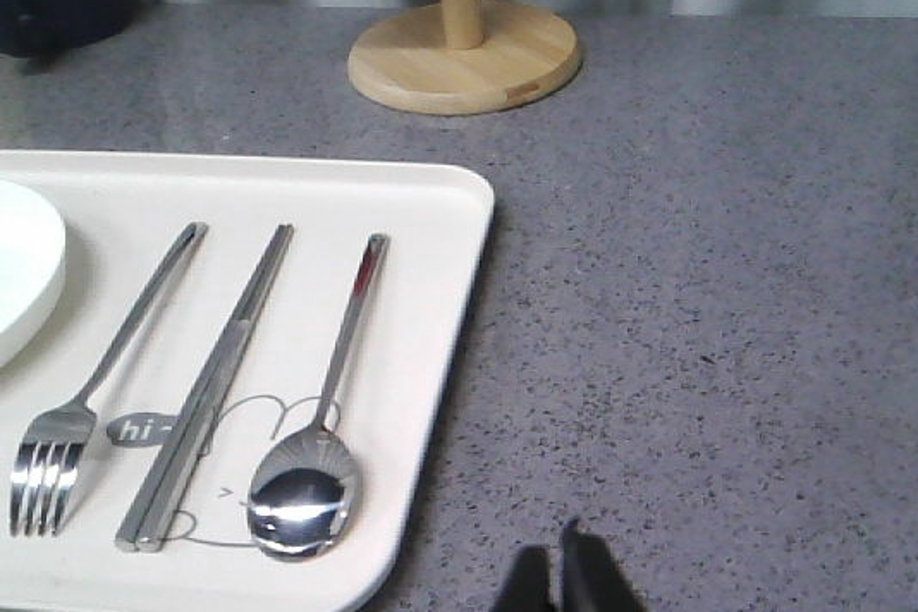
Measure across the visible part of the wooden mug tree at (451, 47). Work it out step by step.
Real size ≈ 14.5 cm
Edge pixels: (353, 47), (578, 47)
Apparent size = 578 - 353 = 225 px
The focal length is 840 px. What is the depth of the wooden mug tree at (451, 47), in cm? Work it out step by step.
Depth = focal length × real size / apparent size = 840 × 14.5 / 225 = 54.1 cm
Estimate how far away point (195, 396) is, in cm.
33.6
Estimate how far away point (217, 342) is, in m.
0.36
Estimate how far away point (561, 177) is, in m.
0.45
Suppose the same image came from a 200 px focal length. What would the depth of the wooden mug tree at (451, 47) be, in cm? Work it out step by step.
Depth = focal length × real size / apparent size = 200 × 14.5 / 225 = 12.9 cm
